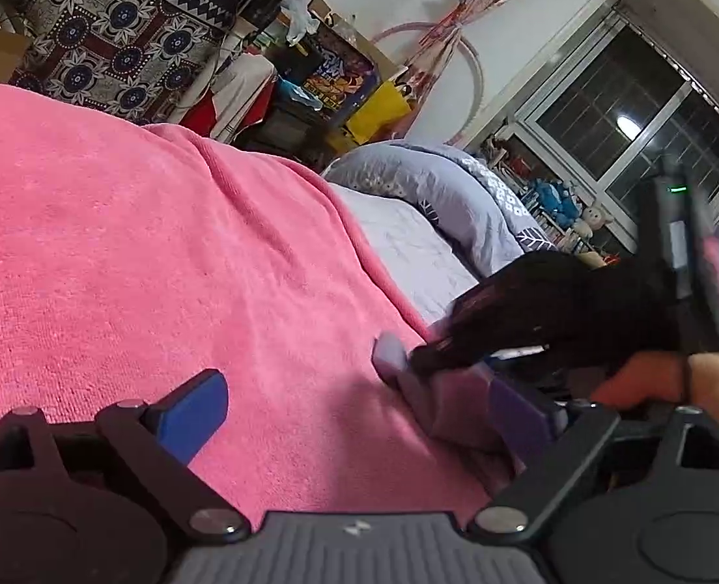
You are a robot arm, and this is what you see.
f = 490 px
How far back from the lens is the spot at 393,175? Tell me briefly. Maybe 956mm.
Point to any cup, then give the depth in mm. This photo doesn't show any cup.
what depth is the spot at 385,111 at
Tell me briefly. 2106mm, roughly.
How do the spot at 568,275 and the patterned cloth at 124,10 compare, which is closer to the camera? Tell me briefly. The spot at 568,275 is nearer.
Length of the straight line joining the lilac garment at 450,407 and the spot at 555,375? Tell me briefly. ~73mm
